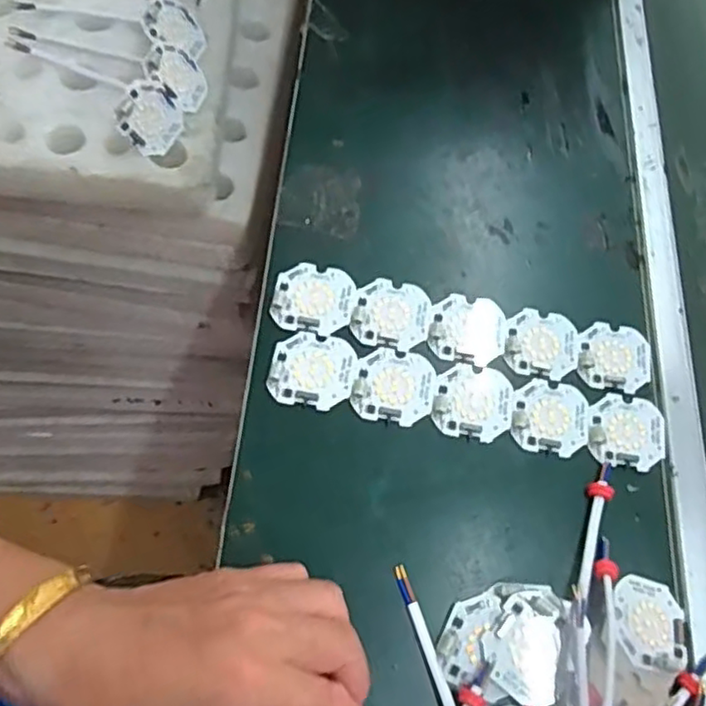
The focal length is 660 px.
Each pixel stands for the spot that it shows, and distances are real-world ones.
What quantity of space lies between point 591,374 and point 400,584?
176 millimetres

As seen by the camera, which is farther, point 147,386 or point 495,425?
point 147,386

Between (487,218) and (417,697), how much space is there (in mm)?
301

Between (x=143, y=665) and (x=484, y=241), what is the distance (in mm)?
319

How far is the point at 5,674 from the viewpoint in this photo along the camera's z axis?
256mm

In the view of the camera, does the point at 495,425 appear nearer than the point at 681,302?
Yes

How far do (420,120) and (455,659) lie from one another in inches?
14.24

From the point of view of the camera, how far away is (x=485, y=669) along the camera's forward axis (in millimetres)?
311

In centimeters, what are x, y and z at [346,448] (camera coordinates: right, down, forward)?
(-0.3, 5.4, 36.8)

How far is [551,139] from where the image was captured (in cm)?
48.7

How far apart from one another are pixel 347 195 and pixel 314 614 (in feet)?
0.885

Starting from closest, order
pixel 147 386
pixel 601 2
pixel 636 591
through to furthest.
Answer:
pixel 636 591
pixel 601 2
pixel 147 386

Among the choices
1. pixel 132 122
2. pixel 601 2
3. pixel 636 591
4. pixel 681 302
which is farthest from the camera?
pixel 601 2

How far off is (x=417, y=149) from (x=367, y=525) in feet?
0.877

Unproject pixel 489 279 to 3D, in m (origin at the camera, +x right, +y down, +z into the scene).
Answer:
(0.090, -0.048, 0.428)

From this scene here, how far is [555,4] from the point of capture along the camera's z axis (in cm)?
55.5

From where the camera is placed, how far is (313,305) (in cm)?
40.4

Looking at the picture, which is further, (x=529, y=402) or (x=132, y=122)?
(x=132, y=122)

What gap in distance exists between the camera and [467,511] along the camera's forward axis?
13.92 inches

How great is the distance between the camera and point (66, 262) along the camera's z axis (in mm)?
601

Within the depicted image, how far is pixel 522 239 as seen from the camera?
44.6 centimetres

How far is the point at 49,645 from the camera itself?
260 mm

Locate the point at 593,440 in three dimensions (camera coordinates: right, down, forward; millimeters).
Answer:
(144, 52, 377)
